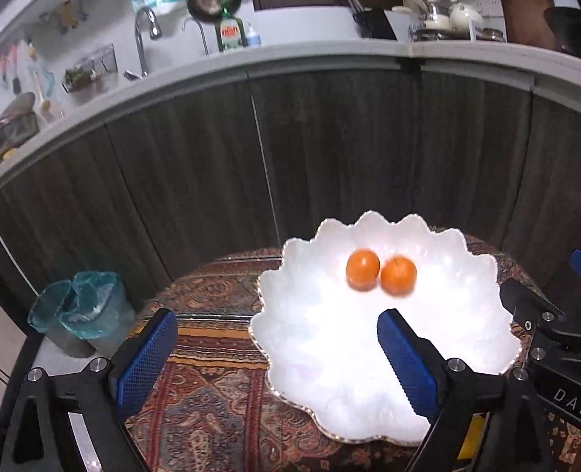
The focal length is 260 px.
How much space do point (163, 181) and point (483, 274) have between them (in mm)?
731

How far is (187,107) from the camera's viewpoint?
0.546 metres

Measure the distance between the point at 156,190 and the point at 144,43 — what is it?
2.547 feet

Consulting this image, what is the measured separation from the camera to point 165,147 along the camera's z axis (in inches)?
23.35

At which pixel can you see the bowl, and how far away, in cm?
(487, 298), 23.0 cm

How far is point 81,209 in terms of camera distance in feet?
2.093

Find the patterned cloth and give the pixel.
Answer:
(213, 412)

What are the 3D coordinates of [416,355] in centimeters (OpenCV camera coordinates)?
(4.4, 4.1, 7.5)

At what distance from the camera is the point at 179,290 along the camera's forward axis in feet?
1.188

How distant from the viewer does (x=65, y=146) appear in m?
0.514

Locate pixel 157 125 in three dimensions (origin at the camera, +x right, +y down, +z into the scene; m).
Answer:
(-0.335, -0.284, 0.557)

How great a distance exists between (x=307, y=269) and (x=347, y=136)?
466 millimetres

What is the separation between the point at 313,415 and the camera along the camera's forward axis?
0.161 m

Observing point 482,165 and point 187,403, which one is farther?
point 482,165

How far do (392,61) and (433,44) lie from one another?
5.65 inches

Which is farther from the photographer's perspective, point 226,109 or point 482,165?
point 226,109

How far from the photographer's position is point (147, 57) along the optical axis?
2.689 ft

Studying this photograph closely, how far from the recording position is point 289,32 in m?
0.873

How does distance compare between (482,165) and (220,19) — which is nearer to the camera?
(482,165)
